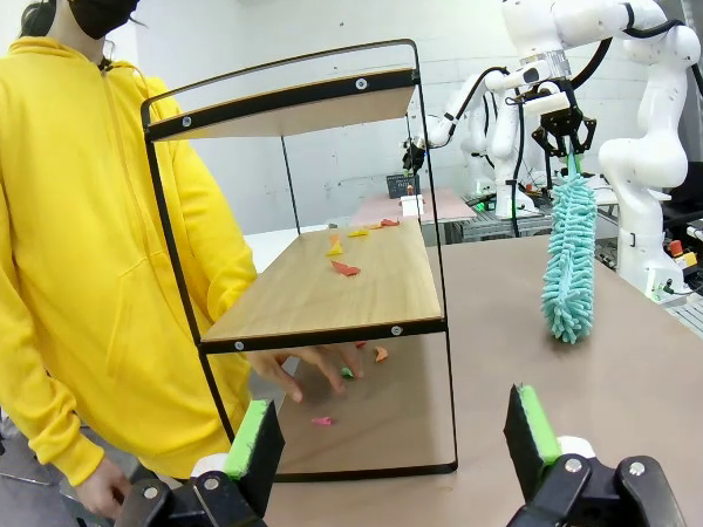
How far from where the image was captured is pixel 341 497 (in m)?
0.344

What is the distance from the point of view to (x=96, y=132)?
0.437 metres

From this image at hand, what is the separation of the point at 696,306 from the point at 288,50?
3406 millimetres

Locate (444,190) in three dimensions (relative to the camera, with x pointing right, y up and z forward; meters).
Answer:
(0.599, 0.480, 2.669)

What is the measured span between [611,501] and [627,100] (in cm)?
426.4

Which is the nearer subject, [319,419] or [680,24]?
[319,419]

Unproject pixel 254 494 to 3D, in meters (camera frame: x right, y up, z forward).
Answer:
(-0.027, -0.063, 0.103)

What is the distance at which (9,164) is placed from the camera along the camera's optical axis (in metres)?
0.336

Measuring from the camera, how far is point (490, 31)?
3.127 m

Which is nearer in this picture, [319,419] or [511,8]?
[319,419]

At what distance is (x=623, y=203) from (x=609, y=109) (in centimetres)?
317.3

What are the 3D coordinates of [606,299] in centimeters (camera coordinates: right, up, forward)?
(43.0, -5.5, 62.5)

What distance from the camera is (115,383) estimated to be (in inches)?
17.57

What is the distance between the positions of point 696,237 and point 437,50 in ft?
9.268

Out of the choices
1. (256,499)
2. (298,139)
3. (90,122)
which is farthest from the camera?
(298,139)

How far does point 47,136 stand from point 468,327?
2.058 feet

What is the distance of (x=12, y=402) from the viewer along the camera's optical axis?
1.051 ft

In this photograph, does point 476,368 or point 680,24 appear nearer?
point 476,368

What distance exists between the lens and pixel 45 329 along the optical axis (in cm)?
40.4

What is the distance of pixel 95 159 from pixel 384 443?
0.460m

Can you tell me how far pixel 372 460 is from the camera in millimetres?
388

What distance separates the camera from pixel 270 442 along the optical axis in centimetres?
12.5

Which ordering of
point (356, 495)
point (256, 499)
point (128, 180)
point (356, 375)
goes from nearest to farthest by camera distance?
point (256, 499), point (356, 495), point (128, 180), point (356, 375)
